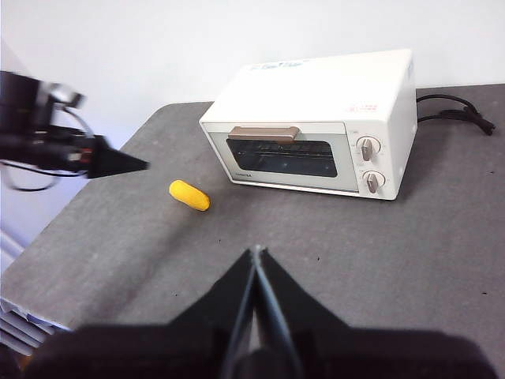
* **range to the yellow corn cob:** 803 mm
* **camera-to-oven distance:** 642 mm
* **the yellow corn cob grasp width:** 45 mm
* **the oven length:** 412 mm
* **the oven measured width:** 267 mm
